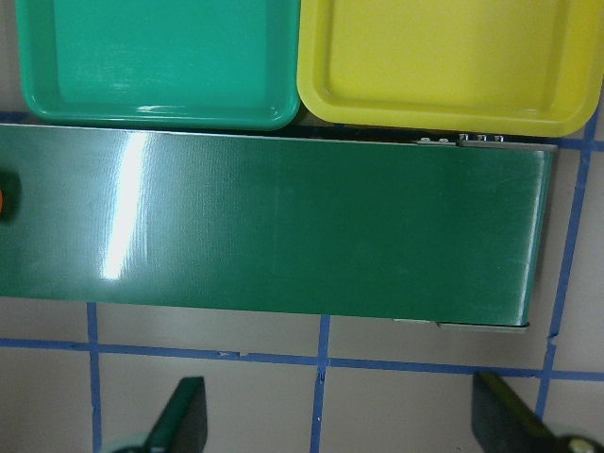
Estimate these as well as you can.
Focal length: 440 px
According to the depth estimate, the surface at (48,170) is 0.367 meters from the camera.
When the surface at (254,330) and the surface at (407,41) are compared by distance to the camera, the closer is the surface at (407,41).
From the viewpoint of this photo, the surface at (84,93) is 0.418 meters away.
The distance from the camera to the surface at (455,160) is 0.356 meters.
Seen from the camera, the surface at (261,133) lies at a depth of 0.414 meters.
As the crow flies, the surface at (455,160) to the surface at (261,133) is 0.176 meters.
